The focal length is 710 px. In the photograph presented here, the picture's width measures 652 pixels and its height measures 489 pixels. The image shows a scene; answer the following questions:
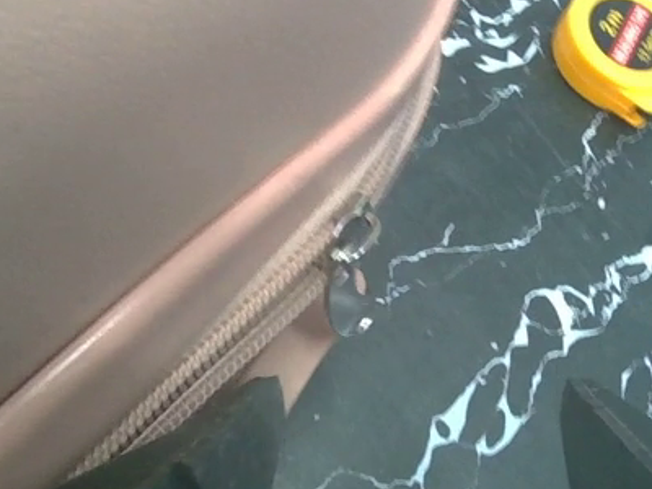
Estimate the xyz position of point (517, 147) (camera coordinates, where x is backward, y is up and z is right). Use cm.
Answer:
(-29.2, 4.1, 8.1)

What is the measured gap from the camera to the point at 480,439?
23.9 cm

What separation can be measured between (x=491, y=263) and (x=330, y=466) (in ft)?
0.32

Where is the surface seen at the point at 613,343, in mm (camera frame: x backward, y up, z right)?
(-262, -38, 113)

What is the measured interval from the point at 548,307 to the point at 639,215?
0.212ft

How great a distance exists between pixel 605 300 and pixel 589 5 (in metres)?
0.13

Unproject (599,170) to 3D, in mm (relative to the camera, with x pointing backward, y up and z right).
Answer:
(-294, 32, 118)

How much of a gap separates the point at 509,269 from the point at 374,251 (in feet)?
0.18

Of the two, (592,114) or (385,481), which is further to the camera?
(592,114)

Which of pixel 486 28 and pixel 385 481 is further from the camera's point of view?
pixel 486 28

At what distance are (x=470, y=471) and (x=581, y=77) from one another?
175 mm

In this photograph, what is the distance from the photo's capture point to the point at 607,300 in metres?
0.27

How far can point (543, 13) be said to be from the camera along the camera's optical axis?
324mm

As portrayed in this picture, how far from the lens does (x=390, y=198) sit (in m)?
0.27

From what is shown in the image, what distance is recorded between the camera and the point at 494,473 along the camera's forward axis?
0.23 m

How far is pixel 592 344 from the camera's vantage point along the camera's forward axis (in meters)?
0.26

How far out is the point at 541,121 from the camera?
11.78 inches

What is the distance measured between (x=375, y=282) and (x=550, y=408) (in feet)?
0.26

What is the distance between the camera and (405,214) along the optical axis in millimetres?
271

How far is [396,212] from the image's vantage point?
27.1 cm
